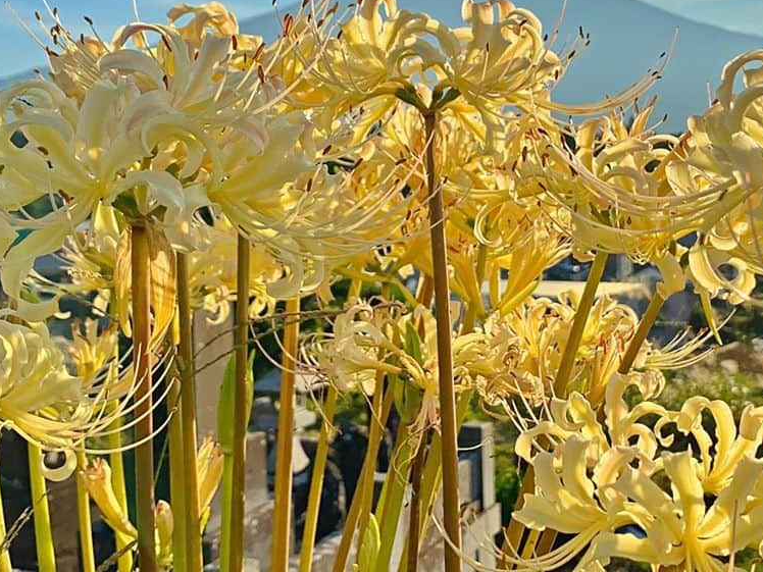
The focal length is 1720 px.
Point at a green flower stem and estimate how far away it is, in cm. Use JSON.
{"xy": [565, 377], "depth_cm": 139.6}
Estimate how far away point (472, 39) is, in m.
1.40
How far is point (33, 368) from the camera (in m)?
1.38
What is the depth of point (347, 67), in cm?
139.2
